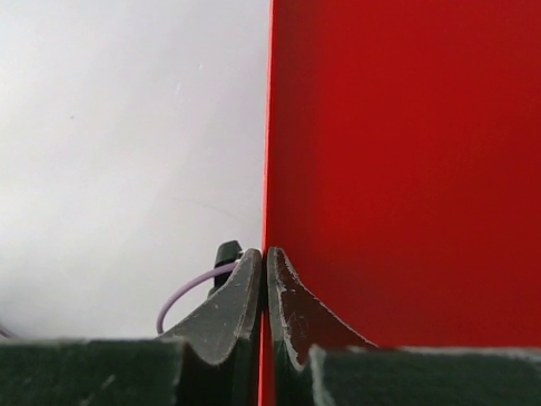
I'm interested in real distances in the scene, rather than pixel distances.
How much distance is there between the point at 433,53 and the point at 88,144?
0.71m

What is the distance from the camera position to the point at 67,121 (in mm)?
748

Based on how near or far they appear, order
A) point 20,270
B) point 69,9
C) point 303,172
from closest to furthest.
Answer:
1. point 303,172
2. point 69,9
3. point 20,270

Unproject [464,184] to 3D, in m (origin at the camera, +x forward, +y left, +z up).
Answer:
(0.168, -0.076, 0.007)

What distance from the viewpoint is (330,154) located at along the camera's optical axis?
0.17 m

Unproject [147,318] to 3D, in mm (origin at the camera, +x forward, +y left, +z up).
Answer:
(876, 245, -231)

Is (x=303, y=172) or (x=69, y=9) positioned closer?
(x=303, y=172)

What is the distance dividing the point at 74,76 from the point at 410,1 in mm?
690

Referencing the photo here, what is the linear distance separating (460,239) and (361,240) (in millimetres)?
39

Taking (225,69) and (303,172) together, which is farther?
(225,69)

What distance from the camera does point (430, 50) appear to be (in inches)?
6.83

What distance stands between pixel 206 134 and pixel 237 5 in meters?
0.23

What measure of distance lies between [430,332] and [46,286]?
2.681ft

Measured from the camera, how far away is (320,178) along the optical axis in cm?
16.3

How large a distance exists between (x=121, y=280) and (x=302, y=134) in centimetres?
76.3

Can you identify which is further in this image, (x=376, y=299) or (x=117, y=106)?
(x=117, y=106)

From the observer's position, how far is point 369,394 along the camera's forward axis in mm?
32

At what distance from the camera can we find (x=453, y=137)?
0.17m

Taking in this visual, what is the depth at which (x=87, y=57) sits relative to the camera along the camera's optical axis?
728mm

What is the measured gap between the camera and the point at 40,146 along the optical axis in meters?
0.75

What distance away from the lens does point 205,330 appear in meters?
0.08

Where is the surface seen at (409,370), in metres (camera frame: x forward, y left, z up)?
(0.033, -0.010, -0.013)

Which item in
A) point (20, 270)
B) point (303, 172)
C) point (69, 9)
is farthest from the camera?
point (20, 270)
